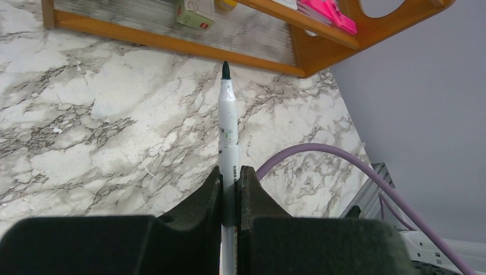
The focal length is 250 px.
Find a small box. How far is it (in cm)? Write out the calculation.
Location: (191, 16)
Edge pixels: (176, 15), (214, 15)
Size in the image = 214 − 176 = 38 px
True size ≈ 6.1 cm
Distance = focal length × true size ÷ size in the image = 250 × 6.1 ÷ 38 = 40.1 cm
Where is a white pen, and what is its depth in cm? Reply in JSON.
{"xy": [228, 144], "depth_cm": 11.2}
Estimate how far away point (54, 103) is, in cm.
29.8
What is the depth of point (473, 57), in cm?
52.2
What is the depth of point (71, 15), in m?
0.307
